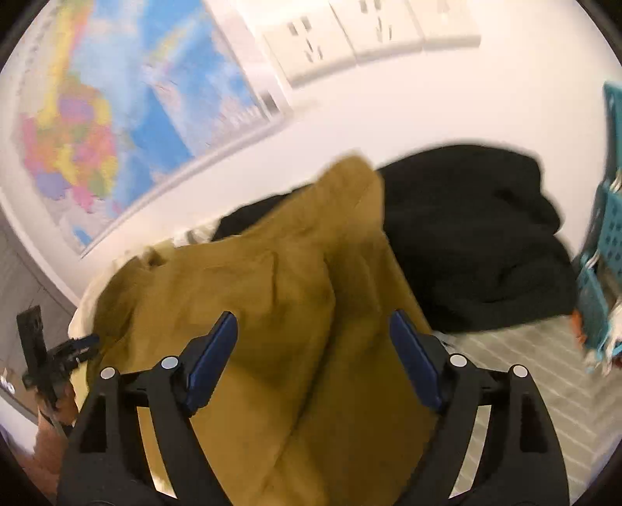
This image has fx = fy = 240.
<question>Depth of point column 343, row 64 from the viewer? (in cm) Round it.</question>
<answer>20 centimeters</answer>
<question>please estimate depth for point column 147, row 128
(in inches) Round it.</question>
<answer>11 inches</answer>
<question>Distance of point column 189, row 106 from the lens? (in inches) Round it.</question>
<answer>10 inches</answer>
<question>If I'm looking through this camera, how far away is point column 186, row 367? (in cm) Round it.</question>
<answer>7 centimeters</answer>
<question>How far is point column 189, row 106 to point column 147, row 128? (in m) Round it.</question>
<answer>0.09 meters</answer>
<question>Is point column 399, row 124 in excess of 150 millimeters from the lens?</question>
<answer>yes</answer>
